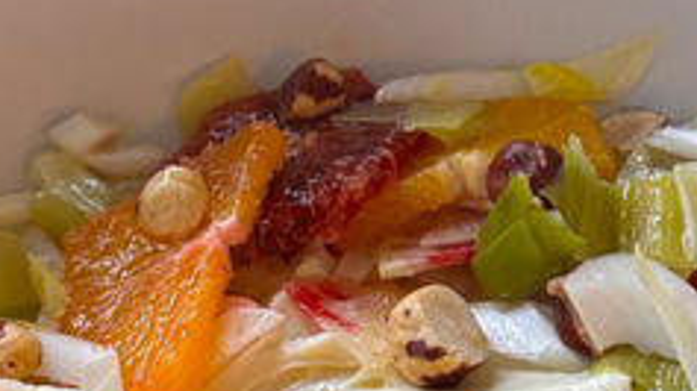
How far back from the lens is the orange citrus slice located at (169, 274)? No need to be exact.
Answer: Roughly 13 inches.
